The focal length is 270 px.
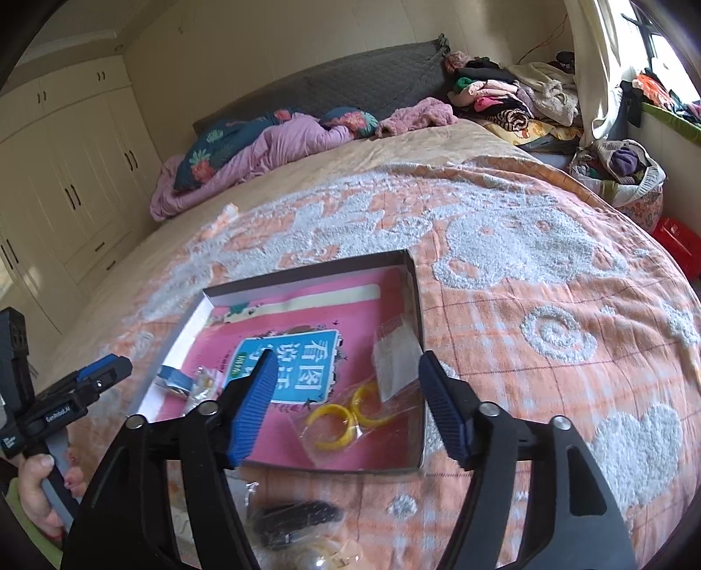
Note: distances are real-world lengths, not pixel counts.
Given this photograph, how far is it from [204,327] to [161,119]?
2.88 metres

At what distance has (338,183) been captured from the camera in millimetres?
671

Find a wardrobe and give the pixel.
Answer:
[66, 176]

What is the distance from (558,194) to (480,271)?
0.28 metres

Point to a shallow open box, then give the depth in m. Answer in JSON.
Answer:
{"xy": [416, 307], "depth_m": 0.230}

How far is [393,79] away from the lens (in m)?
1.42

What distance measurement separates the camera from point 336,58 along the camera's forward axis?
1.51 m

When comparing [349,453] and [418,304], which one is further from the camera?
[418,304]

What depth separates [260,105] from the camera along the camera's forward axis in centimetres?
166.2

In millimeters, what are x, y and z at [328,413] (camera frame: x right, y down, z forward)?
(-15, 94, 186)

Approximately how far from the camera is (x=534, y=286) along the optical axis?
9.17 inches

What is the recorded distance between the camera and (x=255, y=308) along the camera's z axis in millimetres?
347

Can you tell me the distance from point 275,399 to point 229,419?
167 millimetres

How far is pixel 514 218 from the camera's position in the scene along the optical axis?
344 millimetres

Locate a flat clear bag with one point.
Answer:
[394, 364]

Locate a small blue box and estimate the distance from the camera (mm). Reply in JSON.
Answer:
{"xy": [173, 379], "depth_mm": 222}

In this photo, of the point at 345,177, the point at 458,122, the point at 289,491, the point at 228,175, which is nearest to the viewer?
the point at 289,491

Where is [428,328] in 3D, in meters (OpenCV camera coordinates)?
(0.074, 0.037, 0.241)

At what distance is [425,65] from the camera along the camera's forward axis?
1316 mm

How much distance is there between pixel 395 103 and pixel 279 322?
5.951ft

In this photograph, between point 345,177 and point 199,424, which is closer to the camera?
point 199,424
